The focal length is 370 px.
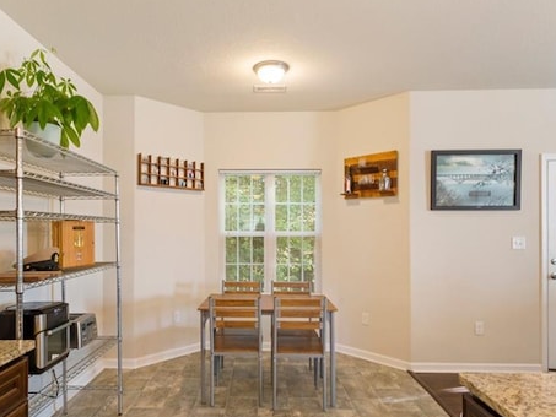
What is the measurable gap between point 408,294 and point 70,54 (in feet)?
11.3

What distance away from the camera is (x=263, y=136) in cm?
411

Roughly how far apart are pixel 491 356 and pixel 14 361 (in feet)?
12.5

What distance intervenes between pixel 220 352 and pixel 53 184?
1611 mm

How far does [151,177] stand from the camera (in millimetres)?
3549

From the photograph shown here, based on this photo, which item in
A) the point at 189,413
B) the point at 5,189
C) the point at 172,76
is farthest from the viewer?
the point at 172,76

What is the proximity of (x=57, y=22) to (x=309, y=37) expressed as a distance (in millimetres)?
1600

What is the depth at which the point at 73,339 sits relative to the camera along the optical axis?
2055 mm

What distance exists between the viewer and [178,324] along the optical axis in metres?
3.73

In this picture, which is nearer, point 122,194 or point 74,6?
point 74,6

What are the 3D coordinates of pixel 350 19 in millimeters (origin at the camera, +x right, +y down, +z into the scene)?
(422, -1134, 2348)

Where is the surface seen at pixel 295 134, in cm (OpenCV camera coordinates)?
(17, -80, 415)

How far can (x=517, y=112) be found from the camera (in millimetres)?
3697

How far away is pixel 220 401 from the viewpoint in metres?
2.74

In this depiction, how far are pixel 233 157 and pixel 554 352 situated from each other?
11.7 ft

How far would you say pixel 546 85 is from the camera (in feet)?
11.8

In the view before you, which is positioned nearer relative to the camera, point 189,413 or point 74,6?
point 74,6

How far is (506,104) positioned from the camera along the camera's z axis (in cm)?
369

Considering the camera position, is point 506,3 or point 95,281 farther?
point 95,281

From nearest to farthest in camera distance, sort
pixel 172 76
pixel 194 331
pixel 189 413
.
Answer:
pixel 189 413 < pixel 172 76 < pixel 194 331

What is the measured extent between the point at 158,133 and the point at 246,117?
3.17ft

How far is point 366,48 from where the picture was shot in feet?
9.00

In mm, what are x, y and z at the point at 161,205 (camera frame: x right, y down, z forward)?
(-1182, -28, 3665)
